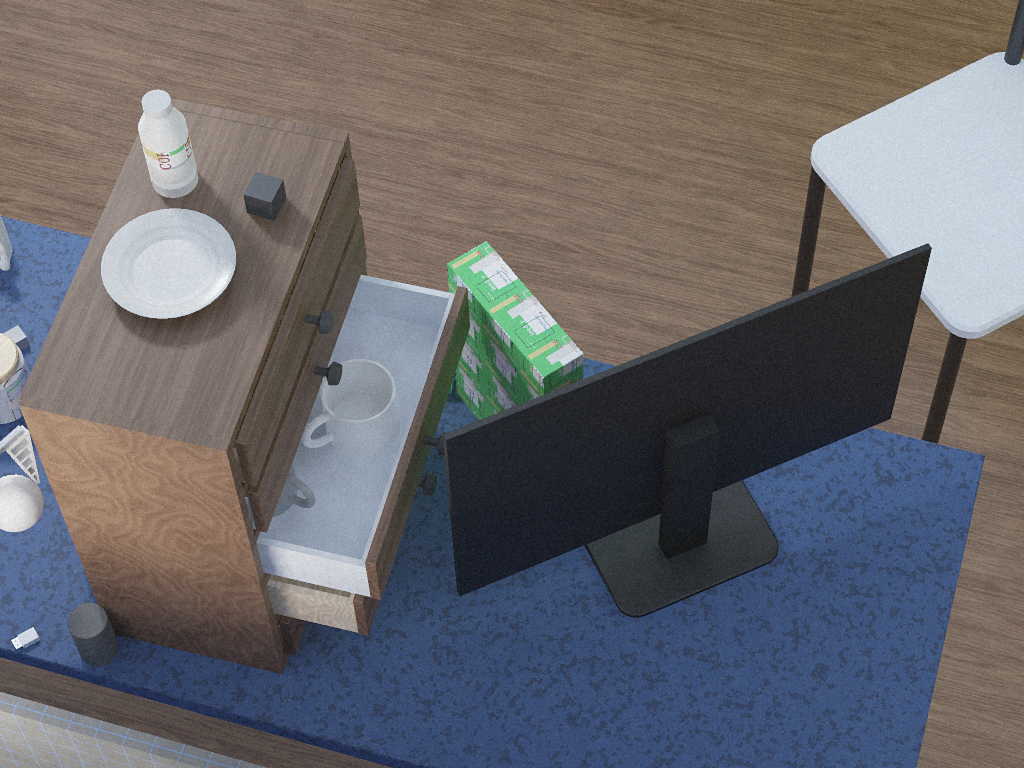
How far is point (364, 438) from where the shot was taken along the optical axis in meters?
2.514

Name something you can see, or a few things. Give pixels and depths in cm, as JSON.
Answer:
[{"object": "cylinder", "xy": [93, 634], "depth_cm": 259.0}, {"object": "bottle", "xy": [167, 146], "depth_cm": 230.0}]

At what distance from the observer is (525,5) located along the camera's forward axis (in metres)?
4.326

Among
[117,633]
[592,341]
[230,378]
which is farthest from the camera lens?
[592,341]

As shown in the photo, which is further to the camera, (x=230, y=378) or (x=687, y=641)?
(x=687, y=641)

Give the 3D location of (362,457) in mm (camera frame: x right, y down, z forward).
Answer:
(-174, 86, 2548)

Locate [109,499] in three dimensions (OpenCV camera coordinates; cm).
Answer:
(-43.5, 12.5, 236.3)

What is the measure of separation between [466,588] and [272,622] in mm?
233

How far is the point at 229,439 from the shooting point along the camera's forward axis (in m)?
2.207

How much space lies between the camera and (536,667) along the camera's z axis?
264.4 cm

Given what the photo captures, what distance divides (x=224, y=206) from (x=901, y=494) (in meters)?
0.955

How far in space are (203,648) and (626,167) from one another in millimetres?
1735

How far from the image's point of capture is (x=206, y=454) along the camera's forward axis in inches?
87.27

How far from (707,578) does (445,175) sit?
1587 mm

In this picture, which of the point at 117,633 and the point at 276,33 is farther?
the point at 276,33

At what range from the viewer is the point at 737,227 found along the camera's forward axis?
4.025 meters

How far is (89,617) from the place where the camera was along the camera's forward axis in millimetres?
2602

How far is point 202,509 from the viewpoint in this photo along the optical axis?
232.5 centimetres
